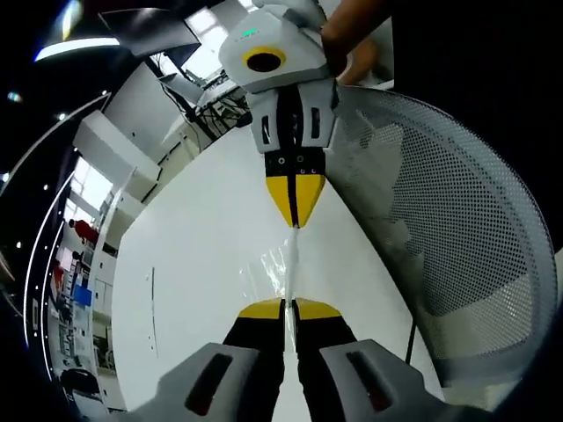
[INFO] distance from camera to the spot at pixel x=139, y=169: 114.5 inches
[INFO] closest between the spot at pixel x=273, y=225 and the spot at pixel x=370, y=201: the spot at pixel x=370, y=201
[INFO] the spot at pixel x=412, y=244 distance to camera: 8.5 inches
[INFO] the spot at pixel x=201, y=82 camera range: 48.8 inches
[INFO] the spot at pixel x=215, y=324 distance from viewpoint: 11.2 inches
